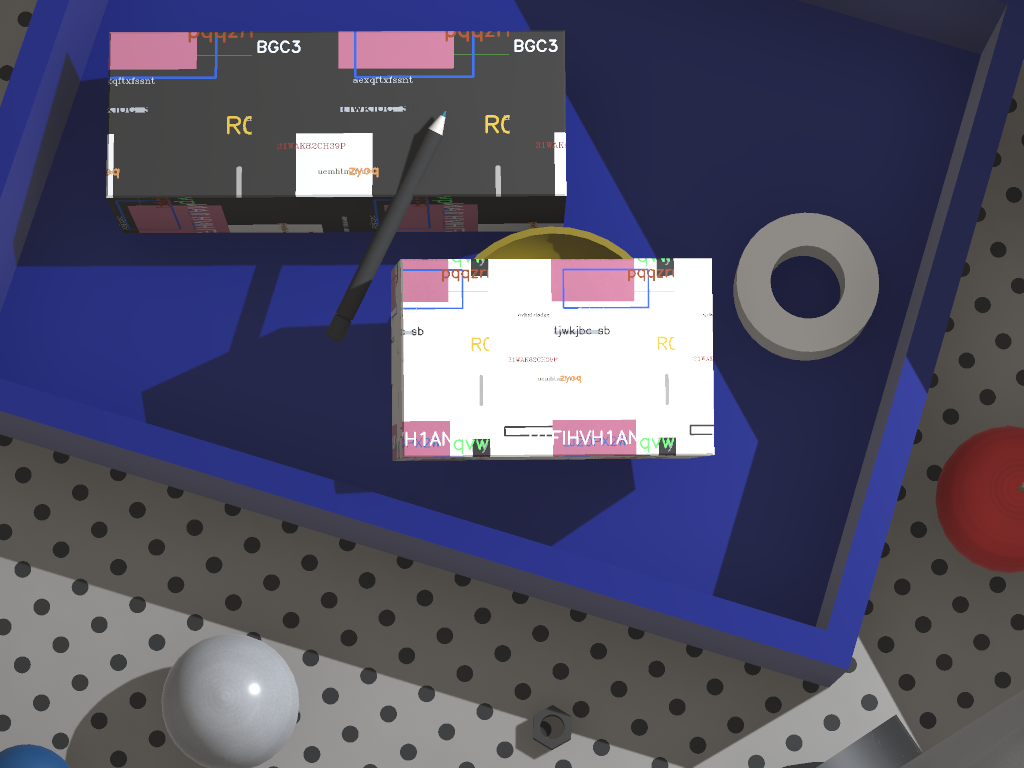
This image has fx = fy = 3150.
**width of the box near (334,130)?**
0.09 m.

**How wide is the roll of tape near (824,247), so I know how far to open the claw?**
0.06 m.

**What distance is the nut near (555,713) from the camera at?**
1.33 m.

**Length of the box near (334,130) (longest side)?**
0.19 m.

